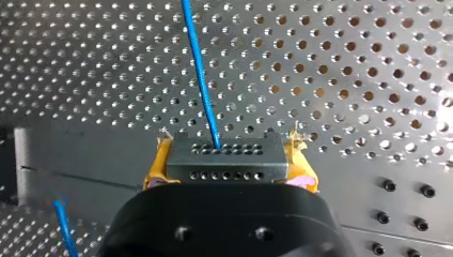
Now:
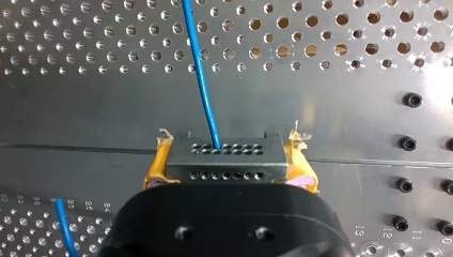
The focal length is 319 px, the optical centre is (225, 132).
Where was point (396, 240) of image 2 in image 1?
out of view
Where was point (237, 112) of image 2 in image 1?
hidden
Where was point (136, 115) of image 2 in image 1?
hidden
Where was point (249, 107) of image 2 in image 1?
hidden
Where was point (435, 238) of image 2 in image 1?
out of view
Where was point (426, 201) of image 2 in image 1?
out of view
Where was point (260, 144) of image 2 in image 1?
on the gripper
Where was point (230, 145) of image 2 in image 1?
on the gripper
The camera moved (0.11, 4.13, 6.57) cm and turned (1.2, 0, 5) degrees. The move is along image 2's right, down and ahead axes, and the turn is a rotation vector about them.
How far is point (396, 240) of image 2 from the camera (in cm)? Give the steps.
In image 1: out of view, so can't triangulate
Depth by eye ≈ 24.1 cm
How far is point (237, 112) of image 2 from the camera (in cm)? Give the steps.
In image 1: hidden, so can't triangulate
Depth by eye ≈ 25.1 cm
